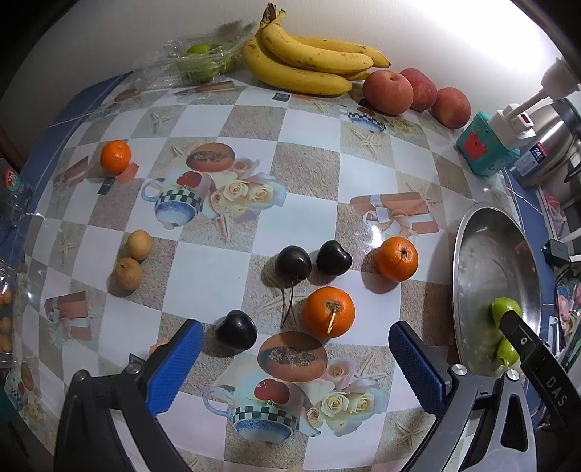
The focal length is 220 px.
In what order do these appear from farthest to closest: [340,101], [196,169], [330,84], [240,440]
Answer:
1. [340,101]
2. [330,84]
3. [196,169]
4. [240,440]

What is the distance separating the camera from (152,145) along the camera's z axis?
0.201m

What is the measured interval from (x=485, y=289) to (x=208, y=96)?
0.432 metres

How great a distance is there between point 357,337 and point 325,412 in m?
0.068

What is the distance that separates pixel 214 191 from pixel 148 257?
85 millimetres

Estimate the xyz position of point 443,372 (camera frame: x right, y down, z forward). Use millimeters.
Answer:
(56, 44, 61)

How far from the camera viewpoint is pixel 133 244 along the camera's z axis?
0.147m

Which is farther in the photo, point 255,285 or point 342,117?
point 342,117

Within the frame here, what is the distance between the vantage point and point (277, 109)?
22.7 centimetres

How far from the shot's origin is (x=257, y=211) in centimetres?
18.8

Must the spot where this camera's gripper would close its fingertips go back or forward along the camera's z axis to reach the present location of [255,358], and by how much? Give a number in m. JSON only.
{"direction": "forward", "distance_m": 0.023}

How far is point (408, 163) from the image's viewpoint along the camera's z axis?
8.86 inches

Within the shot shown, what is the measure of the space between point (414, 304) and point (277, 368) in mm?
131

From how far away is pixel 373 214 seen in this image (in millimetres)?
198

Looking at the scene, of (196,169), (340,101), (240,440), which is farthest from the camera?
(340,101)

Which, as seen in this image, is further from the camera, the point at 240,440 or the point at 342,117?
the point at 342,117

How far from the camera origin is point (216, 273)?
0.170m

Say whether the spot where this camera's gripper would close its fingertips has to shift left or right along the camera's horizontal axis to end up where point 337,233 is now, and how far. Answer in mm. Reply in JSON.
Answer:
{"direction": "right", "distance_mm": 38}

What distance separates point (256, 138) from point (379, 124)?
0.530 feet

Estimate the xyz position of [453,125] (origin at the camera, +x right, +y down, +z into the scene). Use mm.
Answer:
(276, -227, 263)

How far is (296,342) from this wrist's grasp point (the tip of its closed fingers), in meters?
0.043

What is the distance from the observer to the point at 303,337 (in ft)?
0.532

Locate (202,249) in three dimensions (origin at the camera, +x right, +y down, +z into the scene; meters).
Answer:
(-0.076, -0.005, 0.174)

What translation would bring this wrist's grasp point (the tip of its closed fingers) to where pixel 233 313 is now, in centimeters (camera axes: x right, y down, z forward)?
(-4.1, 0.4, 1.4)

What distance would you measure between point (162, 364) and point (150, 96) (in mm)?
380

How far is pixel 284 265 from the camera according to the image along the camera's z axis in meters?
0.161

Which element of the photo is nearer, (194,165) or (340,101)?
(194,165)
